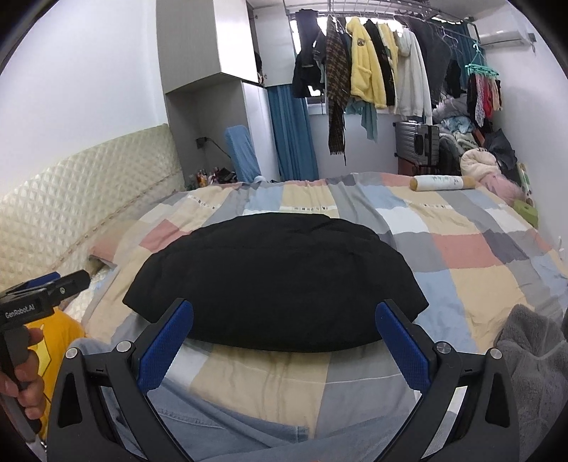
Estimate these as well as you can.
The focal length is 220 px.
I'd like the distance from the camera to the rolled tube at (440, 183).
The camera sees the rolled tube at (440, 183) at a depth of 809 millimeters.
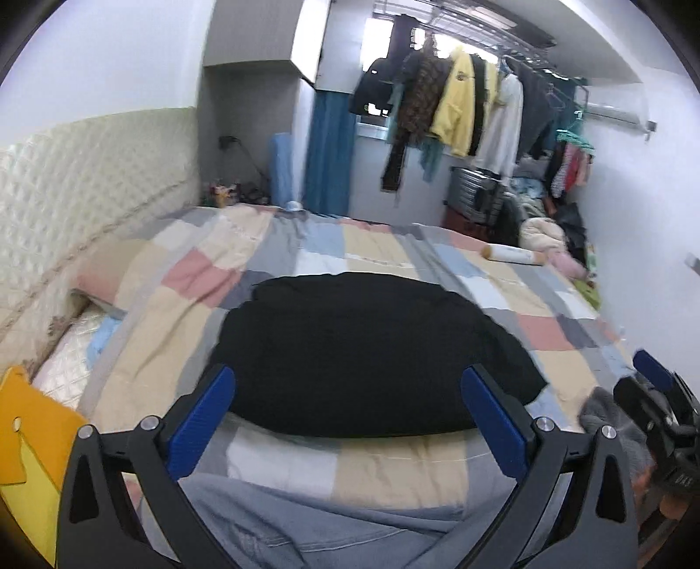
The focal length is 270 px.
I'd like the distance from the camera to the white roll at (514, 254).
The camera sees the white roll at (514, 254) at a depth of 1051 millimeters.
